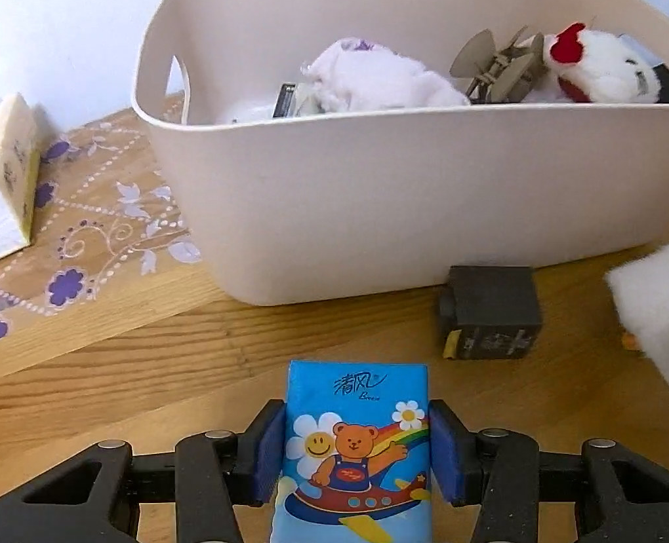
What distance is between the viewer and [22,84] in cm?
31.8

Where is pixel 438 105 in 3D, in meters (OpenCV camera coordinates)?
(0.044, -0.072, 0.199)

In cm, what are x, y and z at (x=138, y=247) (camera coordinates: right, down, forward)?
(-11.6, -1.5, 27.5)

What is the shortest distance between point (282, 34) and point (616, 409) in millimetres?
303

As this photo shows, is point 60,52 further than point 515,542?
Yes

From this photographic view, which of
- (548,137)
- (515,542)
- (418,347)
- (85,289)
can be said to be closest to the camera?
(515,542)

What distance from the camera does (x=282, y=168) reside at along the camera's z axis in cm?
15.7

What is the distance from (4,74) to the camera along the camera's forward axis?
30.4 cm

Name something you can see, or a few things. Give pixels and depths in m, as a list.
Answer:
- blue tissue pack (356, 443): 0.128 m
- beige storage bin (425, 194): 0.174 m
- small dark box (494, 315): 0.200 m

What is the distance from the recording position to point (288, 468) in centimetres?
12.5

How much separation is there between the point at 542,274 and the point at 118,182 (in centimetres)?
27.8

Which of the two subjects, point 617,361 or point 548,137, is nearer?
point 548,137

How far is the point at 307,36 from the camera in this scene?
0.309 m

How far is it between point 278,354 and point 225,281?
4.2 cm

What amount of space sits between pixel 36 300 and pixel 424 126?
24.1 cm

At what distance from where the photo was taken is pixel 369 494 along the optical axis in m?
0.119

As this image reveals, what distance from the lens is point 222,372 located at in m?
0.224

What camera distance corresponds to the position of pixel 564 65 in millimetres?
245
